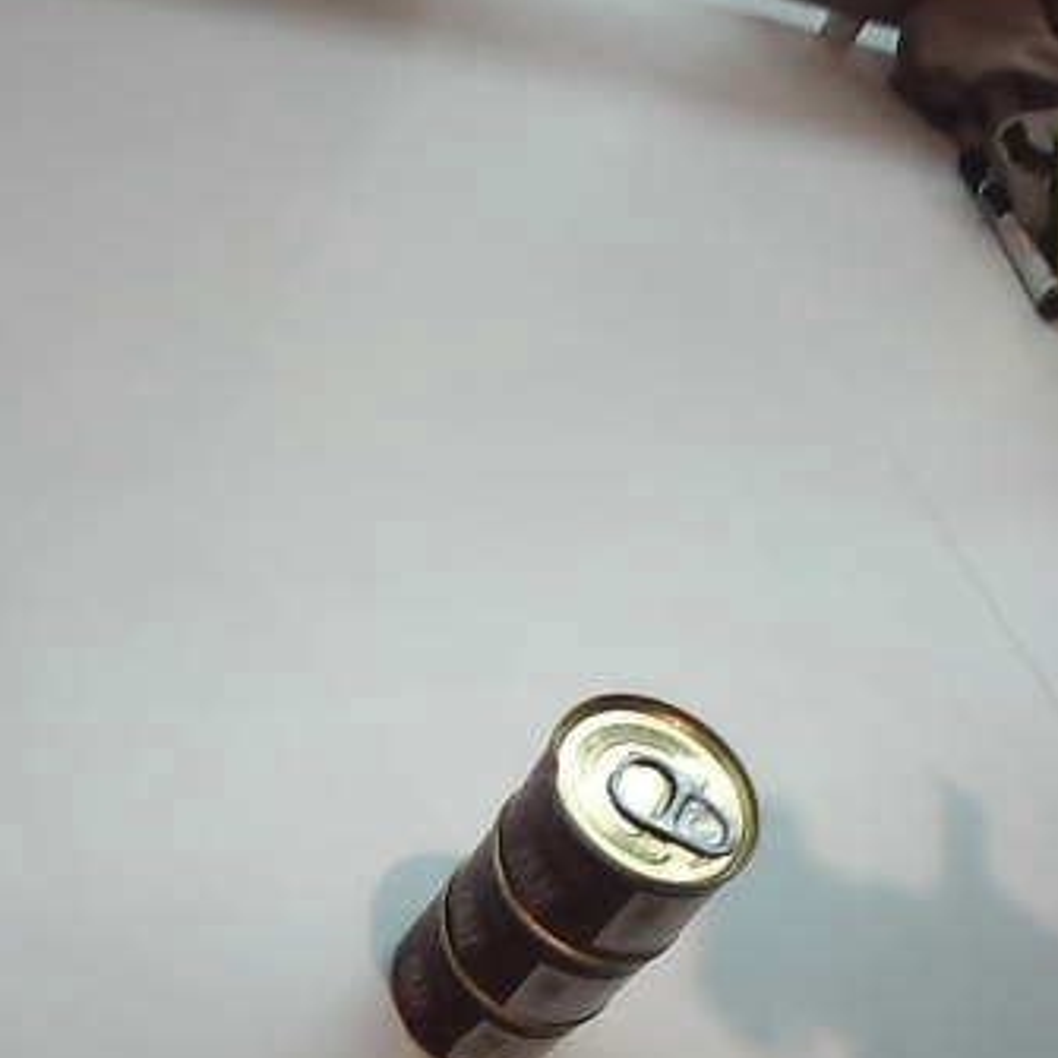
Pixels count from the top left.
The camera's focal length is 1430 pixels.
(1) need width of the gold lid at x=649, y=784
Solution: 5.2 cm
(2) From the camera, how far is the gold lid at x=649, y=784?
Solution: 33.0 cm
